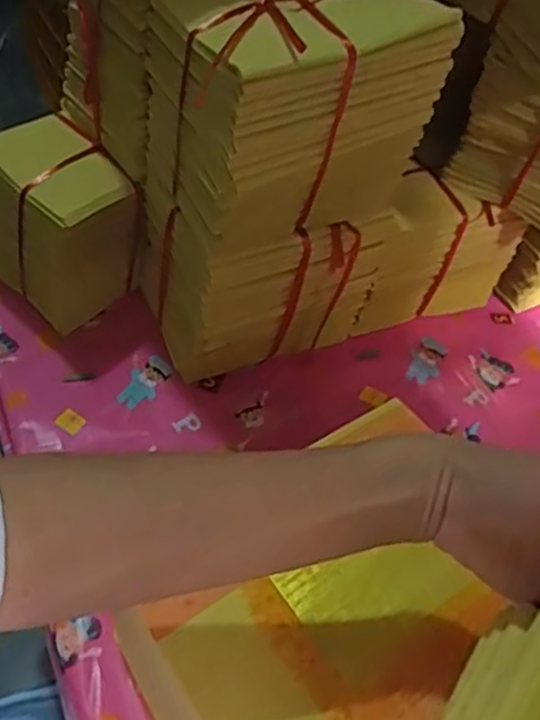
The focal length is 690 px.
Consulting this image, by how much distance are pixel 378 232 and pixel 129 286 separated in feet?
0.743

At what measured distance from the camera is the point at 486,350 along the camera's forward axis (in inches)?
26.71

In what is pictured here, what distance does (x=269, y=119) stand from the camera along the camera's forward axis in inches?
15.49

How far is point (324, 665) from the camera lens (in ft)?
1.292

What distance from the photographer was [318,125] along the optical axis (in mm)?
418

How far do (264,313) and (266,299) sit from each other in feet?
0.055

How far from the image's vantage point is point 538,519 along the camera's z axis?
0.310 m

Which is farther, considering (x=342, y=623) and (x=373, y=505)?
(x=342, y=623)

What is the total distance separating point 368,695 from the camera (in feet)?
1.277

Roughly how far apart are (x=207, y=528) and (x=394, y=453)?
92mm

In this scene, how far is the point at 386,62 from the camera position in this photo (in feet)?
1.346

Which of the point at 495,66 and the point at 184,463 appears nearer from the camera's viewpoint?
the point at 184,463

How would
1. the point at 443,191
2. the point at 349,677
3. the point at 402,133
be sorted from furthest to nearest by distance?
the point at 443,191 → the point at 402,133 → the point at 349,677

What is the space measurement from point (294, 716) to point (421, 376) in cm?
34.1

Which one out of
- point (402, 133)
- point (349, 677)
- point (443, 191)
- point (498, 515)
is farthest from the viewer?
point (443, 191)

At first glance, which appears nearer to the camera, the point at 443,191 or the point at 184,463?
the point at 184,463

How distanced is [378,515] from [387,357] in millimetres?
333

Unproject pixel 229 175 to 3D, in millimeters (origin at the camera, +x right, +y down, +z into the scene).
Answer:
(-24, -111, 408)

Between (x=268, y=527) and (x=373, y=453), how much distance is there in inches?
2.31

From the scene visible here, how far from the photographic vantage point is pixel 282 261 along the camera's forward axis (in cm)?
51.0

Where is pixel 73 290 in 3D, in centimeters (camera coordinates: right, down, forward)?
(-16.6, -5.9, 57.2)

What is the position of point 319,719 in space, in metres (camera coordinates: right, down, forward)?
(0.023, 0.178, 0.379)

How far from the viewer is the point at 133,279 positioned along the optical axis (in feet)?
2.057
